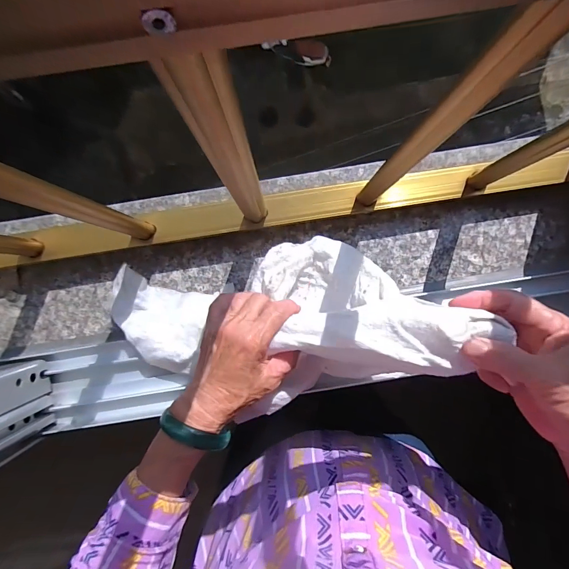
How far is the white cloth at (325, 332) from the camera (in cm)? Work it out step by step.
Edges: (144, 360), (485, 310)
Real size ≈ 35.0 cm
Size in pixels = √((485 - 144)² + (360 - 310)²) = 345 px
Focal length ≈ 340 px
Depth = focal length × real size / size in pixels = 340 × 35.0 / 345 = 34.5 cm
